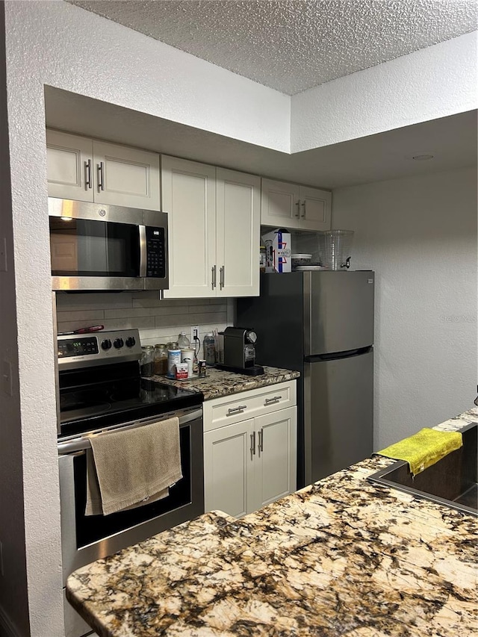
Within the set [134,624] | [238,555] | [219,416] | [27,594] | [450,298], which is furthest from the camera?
[450,298]

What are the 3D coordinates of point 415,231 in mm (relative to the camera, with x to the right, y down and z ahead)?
(1141, -559, 3098)

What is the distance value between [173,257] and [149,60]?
0.94 m

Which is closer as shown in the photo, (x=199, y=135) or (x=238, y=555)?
(x=238, y=555)

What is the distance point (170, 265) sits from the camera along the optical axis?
2527mm

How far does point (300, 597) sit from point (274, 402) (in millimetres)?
1988

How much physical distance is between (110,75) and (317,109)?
1.07 m

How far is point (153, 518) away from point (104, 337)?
0.93 meters

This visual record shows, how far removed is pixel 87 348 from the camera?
242 centimetres

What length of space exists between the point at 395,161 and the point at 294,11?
1215 millimetres

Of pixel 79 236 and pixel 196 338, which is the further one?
pixel 196 338

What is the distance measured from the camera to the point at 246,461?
264 centimetres

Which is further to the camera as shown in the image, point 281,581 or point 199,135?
point 199,135

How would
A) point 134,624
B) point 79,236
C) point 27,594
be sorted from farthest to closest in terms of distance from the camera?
point 79,236
point 27,594
point 134,624

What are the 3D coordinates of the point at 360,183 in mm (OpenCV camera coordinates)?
(840, -936, 3320)

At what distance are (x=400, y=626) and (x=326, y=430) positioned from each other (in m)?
2.27

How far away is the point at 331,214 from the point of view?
356 centimetres

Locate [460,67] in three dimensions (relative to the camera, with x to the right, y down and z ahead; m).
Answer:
(0.89, -1.01, 1.93)

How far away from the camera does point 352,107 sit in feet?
7.46

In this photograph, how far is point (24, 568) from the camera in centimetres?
174

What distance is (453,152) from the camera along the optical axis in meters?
2.51

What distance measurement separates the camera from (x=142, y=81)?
191 cm

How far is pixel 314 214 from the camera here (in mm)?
3422
